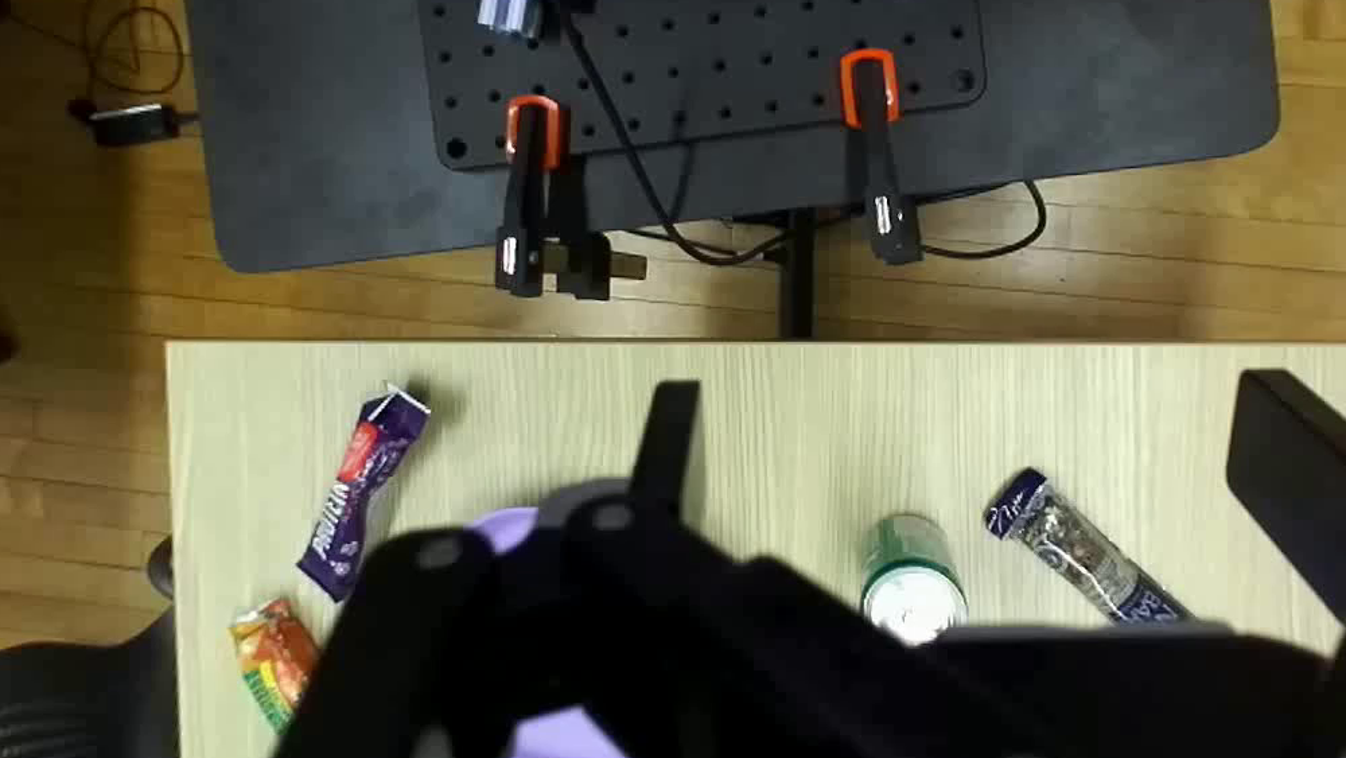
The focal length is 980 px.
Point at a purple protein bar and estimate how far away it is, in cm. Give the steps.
Location: (395, 418)
Endpoints: (318, 584), (404, 392)
Span in pixels = √((404 − 318)² + (584 − 392)²) = 210 px
Real span ≈ 13.9 cm
Distance = focal length × real span / span in pixels = 980 × 13.9 / 210 = 64.9 cm
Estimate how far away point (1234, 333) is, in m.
1.275
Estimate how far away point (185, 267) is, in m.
1.435
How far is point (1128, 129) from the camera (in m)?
0.519
